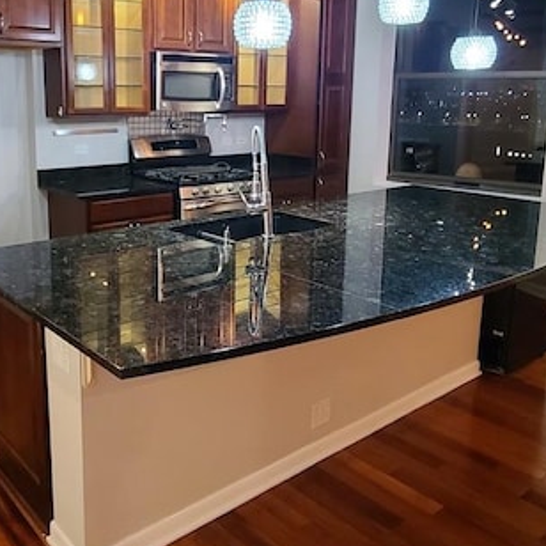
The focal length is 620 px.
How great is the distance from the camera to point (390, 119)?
544 centimetres

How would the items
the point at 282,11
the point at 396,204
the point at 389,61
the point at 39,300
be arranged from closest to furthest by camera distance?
the point at 39,300
the point at 282,11
the point at 396,204
the point at 389,61

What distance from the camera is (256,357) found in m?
2.31

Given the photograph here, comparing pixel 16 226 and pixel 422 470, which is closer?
pixel 422 470

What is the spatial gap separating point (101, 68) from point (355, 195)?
189 centimetres

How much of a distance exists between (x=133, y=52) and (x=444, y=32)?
261 cm

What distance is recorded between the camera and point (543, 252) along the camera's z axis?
102 inches

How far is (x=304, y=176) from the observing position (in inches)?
208

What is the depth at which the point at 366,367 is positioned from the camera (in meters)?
2.86

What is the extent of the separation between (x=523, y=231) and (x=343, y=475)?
137cm

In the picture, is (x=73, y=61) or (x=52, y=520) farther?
(x=73, y=61)

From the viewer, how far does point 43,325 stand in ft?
5.89

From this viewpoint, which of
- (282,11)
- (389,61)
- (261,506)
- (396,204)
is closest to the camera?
(261,506)

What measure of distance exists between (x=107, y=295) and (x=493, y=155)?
405cm

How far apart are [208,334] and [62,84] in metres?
2.83

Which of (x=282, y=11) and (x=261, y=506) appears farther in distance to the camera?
(x=282, y=11)

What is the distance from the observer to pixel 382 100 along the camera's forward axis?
212 inches

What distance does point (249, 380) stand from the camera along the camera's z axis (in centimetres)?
231

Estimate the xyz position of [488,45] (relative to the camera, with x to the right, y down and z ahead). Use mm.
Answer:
(1177, -1273, 3486)

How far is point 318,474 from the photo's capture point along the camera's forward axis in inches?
104

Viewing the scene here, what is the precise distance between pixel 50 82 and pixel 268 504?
295 cm

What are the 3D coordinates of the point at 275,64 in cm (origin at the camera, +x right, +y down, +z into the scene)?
(1, -174, 507)

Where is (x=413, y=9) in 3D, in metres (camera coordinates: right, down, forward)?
(0.69, -1.32, 3.08)
